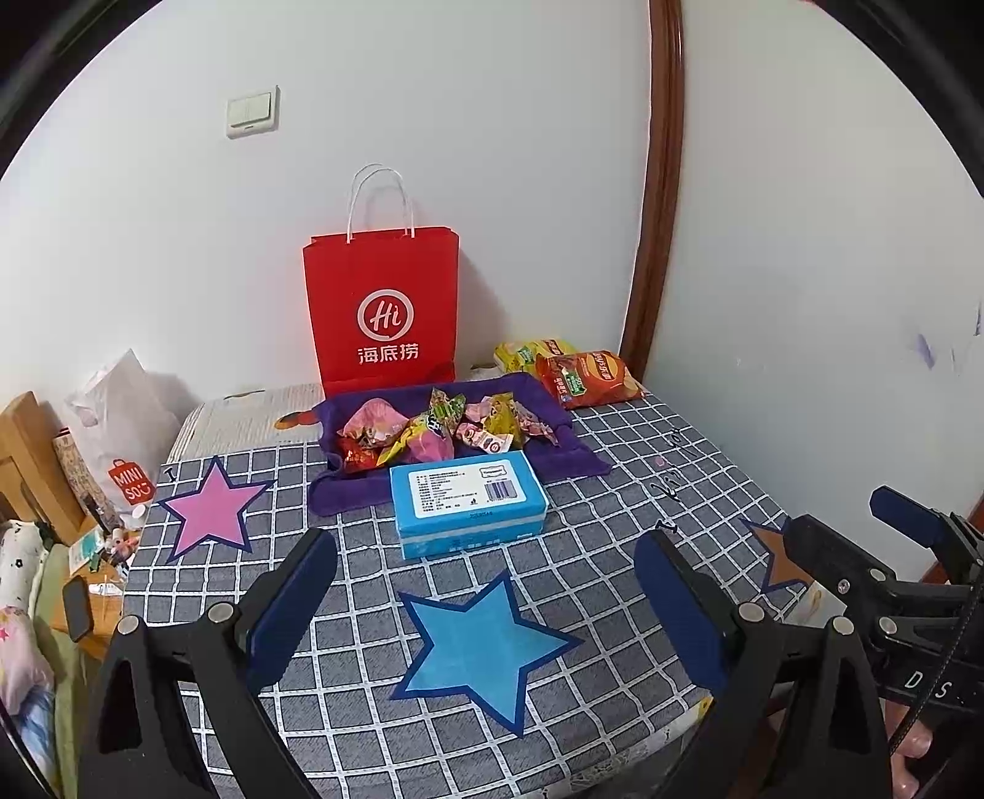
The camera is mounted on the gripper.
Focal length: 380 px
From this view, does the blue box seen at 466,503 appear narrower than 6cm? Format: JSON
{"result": false}
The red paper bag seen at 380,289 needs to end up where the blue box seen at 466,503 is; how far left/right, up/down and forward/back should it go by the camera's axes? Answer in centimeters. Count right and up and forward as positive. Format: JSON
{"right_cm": 13.3, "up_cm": -27.6, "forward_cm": -13.4}
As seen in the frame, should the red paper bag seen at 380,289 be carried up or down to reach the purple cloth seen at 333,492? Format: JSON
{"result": "down"}
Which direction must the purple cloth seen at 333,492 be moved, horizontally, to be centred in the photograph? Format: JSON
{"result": "right"}
